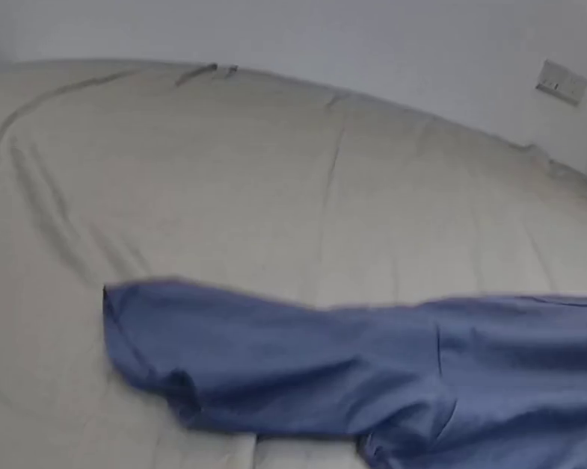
When you look at this photo, can you tell me which of the two, the surface at (345, 229) or the surface at (385, 154), is positioned farther away from the camera that took it?
Answer: the surface at (385, 154)
Say how much deeper the surface at (383, 25) sits than the surface at (144, 250). Roughly is fine. Write numbers in words.
Answer: eight hundred four millimetres
what is distance of the surface at (168, 117) to the camera
Roughly is fine. Write numbers in words.
Answer: six hundred ninety-two millimetres
